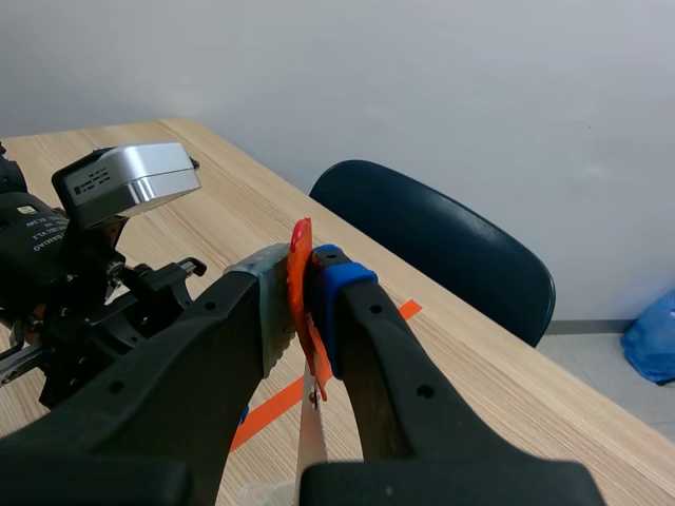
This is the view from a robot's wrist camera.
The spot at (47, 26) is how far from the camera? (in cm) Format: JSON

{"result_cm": 73.5}

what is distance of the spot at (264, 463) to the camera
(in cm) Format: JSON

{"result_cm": 35.3}

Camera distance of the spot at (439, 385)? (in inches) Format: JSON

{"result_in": 2.6}

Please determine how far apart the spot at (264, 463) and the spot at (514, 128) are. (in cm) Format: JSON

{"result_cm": 98.5}

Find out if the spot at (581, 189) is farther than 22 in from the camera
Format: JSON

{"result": true}

